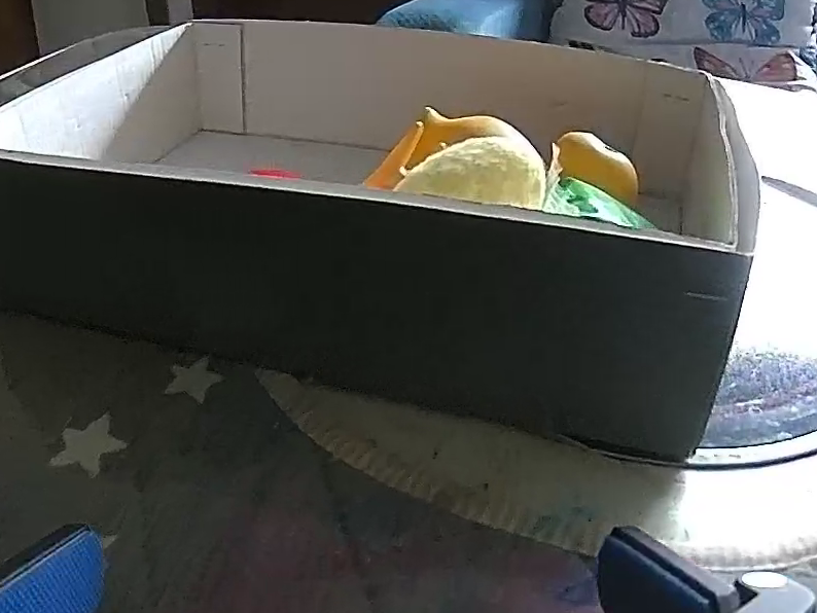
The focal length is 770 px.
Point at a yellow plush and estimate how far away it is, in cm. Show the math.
Pixel: (495, 171)
Opposite edges: (423, 159), (546, 173)
Apparent size = sqrt((546 - 423)^2 + (173 - 159)^2) = 124 px
True size ≈ 4.0 cm
Depth = focal length * true size / apparent size = 770 * 4.0 / 124 = 24.8 cm
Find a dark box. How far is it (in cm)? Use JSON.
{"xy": [106, 199], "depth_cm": 23.1}
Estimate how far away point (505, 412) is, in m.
0.226
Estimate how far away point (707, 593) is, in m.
0.094
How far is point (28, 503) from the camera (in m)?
0.208
